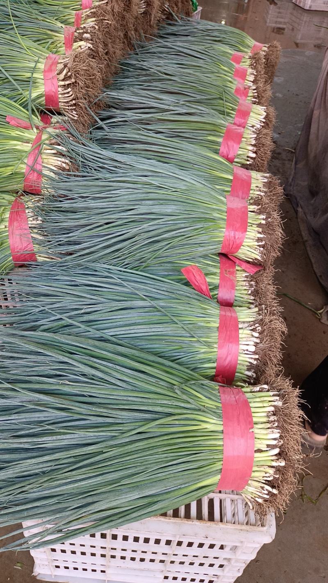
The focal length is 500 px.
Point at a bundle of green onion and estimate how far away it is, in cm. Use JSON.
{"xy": [143, 212], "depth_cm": 91.6}
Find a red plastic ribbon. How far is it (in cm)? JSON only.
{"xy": [236, 440], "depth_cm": 73.7}
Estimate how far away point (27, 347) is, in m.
0.768
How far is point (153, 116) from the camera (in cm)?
107.6
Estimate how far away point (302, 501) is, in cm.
119.9
